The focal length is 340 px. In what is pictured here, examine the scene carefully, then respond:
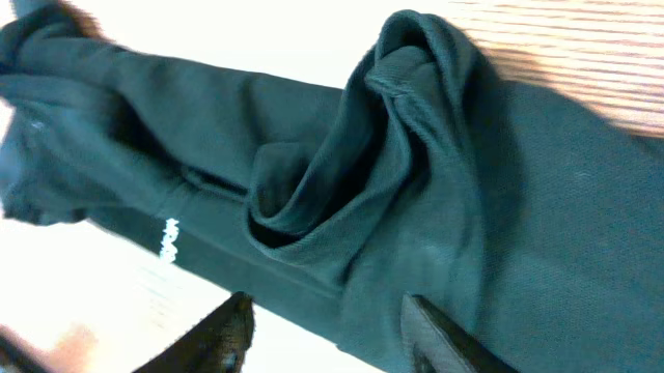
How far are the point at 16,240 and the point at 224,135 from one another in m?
0.334

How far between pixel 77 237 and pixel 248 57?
0.783 feet

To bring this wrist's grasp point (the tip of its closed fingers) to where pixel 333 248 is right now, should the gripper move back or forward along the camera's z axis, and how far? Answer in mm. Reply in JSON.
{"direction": "forward", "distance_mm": 47}

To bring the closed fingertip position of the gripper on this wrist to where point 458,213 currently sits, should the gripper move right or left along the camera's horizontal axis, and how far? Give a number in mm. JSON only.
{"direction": "right", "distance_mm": 49}

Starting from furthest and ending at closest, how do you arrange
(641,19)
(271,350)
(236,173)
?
(271,350)
(236,173)
(641,19)

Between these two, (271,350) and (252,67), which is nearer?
(252,67)

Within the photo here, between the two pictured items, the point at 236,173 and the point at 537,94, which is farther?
the point at 236,173

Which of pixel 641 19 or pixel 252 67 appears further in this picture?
pixel 252 67

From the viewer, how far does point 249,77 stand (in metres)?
0.173

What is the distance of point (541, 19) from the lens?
0.127m

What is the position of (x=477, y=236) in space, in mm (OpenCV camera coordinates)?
(57, 20, 129)

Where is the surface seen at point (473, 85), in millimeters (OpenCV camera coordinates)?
(56, -39, 129)

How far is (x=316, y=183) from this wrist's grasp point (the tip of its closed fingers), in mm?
54

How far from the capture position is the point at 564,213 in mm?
125

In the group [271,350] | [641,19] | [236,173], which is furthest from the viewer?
[271,350]

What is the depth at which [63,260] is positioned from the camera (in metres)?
0.311

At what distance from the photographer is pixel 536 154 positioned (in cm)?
12.7

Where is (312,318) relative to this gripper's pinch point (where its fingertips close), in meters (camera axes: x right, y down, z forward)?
(-0.009, 0.041, 0.096)

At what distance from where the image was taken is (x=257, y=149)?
6.32 inches

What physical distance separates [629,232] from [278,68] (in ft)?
0.544

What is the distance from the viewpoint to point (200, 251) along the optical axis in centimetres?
22.0

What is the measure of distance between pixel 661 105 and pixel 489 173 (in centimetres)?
6.0

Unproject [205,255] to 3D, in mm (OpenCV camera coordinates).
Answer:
(-80, 46, 219)

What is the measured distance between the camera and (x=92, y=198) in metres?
0.235

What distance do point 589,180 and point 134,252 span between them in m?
0.290

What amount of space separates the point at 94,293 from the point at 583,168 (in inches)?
14.36

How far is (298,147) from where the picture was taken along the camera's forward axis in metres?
0.155
